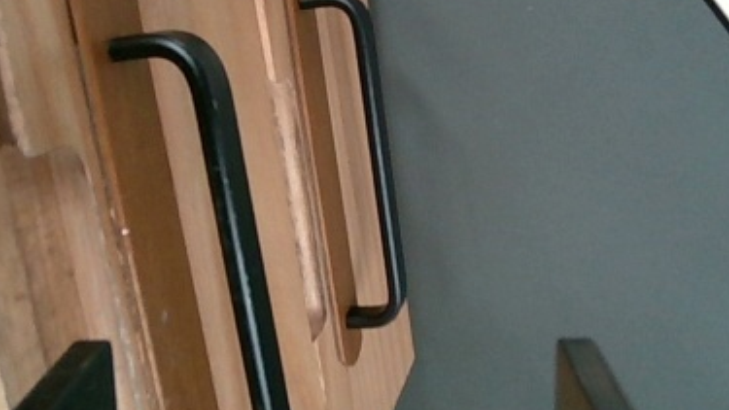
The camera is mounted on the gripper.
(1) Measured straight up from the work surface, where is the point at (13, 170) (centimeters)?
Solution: 31.9 cm.
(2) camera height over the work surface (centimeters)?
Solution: 46.5 cm.
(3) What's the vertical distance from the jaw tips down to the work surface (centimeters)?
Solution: 33.3 cm.
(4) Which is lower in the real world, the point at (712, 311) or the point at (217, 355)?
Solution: The point at (712, 311).
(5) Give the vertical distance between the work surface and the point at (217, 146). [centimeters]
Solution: 27.8 cm.
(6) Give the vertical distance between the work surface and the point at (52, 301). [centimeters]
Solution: 31.7 cm.
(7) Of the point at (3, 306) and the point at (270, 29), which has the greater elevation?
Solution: The point at (3, 306).
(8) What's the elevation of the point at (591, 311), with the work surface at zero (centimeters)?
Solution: 0.0 cm.
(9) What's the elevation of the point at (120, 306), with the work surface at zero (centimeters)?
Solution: 29.6 cm.
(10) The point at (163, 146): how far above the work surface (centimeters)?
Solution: 26.3 cm.
